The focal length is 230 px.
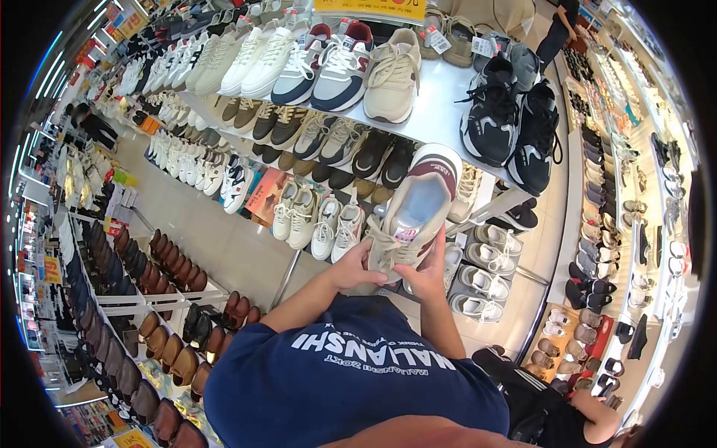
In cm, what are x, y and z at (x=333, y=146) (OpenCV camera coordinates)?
(-7.4, -24.8, 72.9)

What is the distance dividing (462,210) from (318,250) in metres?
0.611

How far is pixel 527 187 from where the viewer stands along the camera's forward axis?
338mm

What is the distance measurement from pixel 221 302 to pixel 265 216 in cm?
91.5

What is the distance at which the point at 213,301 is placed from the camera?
4.714 ft

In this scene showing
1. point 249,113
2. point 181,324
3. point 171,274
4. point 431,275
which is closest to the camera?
point 431,275

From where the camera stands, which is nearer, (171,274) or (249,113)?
(249,113)

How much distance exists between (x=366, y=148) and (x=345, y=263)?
1.350 feet

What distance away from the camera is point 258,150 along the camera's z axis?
1165mm

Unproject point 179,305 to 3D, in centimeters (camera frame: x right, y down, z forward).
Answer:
(-109.6, 52.3, 104.5)

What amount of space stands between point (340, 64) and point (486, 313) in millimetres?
1028

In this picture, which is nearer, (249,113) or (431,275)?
(431,275)

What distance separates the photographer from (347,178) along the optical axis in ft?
3.566

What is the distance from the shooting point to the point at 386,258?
1.238 feet

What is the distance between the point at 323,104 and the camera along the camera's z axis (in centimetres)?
41.2

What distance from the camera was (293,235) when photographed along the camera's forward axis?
99.6cm

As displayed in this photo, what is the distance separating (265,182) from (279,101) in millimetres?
904

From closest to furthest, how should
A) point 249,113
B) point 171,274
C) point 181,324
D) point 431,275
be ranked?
point 431,275 < point 249,113 < point 181,324 < point 171,274

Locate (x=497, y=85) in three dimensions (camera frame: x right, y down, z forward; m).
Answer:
(0.276, -0.266, 0.323)

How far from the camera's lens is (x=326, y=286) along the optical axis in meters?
0.443

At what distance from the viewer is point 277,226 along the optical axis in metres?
1.012

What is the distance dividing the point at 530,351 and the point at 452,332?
1.818m
